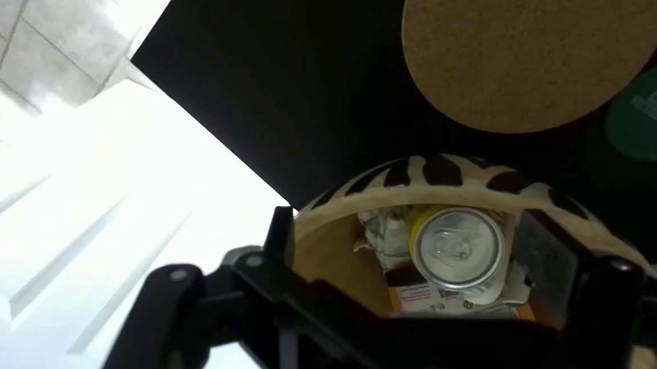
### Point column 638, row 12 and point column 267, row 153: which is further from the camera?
point column 267, row 153

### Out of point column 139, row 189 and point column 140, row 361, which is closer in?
point column 140, row 361

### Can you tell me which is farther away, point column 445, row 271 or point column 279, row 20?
point column 279, row 20

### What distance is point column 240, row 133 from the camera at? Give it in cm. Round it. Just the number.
44

